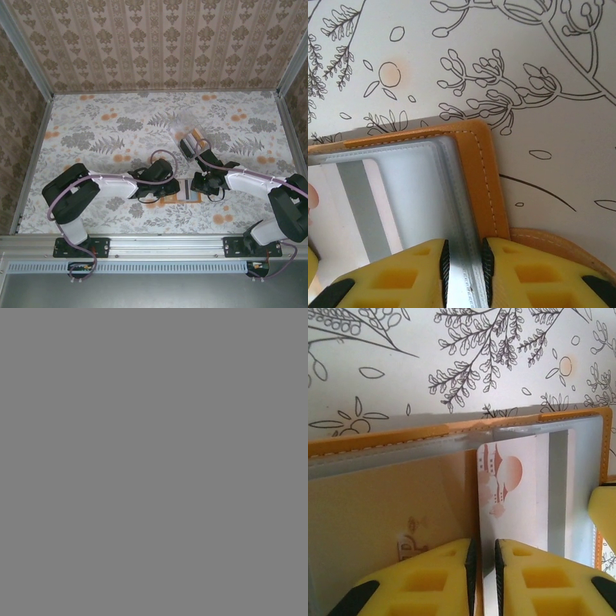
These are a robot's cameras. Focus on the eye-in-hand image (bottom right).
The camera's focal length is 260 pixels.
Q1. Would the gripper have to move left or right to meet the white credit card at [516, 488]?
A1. right

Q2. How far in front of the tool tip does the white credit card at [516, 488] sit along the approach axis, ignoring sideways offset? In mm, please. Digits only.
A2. 11

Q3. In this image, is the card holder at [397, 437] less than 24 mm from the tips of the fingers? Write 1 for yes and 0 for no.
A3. 0

